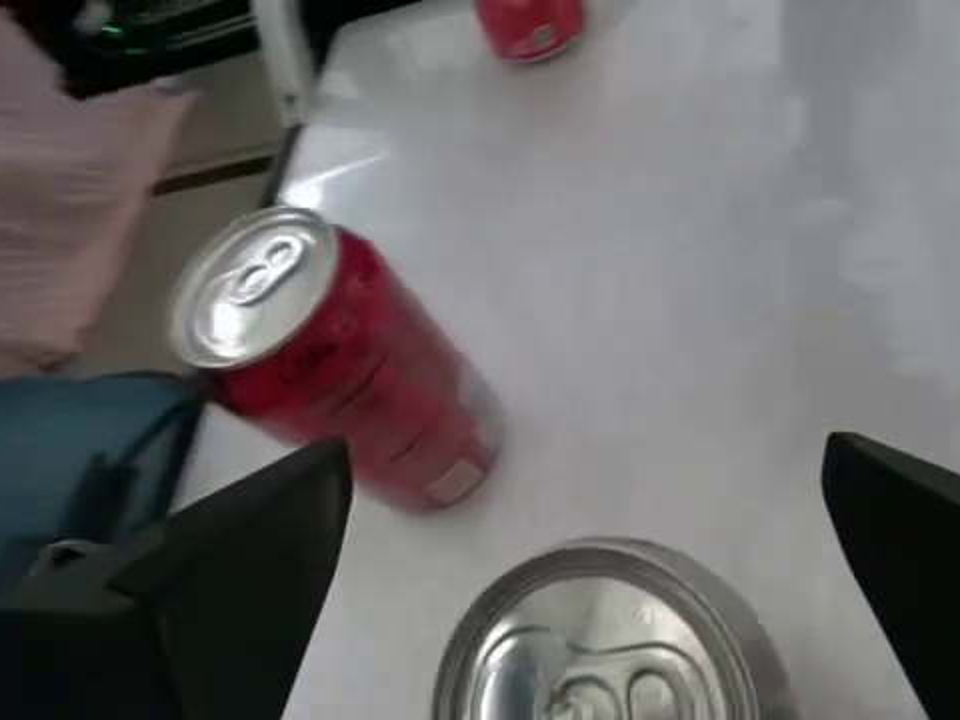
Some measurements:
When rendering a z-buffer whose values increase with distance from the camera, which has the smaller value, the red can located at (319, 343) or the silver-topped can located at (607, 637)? the silver-topped can
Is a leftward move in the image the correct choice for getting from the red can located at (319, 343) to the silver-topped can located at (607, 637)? no
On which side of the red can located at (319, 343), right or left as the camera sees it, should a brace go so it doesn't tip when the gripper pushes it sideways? left
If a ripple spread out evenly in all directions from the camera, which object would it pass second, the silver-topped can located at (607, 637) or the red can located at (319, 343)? the red can
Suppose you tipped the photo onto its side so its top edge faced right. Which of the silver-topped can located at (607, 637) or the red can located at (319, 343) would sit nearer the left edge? the silver-topped can
